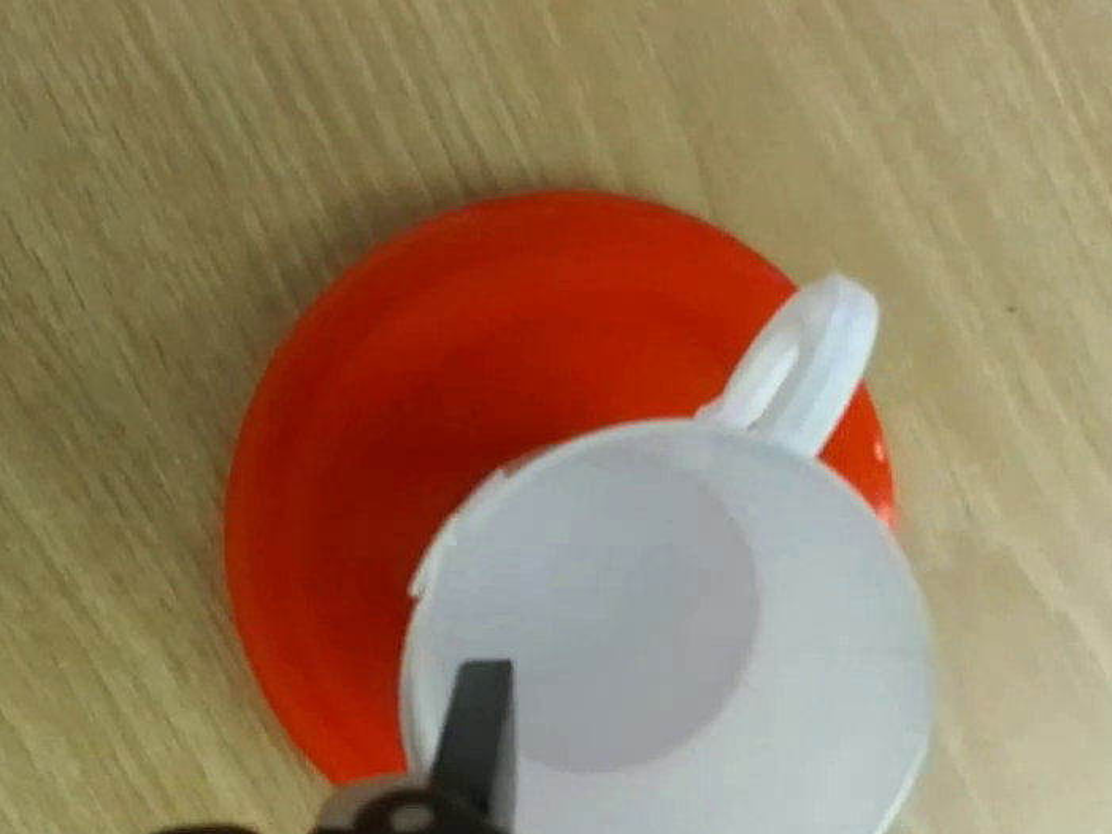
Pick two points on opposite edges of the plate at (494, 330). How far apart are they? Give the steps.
Real size ≈ 11.4 cm
Edges: (250, 665), (637, 200)
Size in pixels = √((637 − 250)² + (665 − 200)²) = 605 px
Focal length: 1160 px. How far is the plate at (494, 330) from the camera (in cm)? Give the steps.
Depth = focal length × real size ÷ size in pixels = 1160 × 11.4 ÷ 605 = 21.9 cm
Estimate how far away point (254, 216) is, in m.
0.214
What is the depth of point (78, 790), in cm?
22.3
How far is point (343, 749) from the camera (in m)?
0.222
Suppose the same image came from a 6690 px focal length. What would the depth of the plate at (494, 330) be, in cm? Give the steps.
Depth = focal length × real size ÷ size in pixels = 6690 × 11.4 ÷ 605 = 126.1 cm
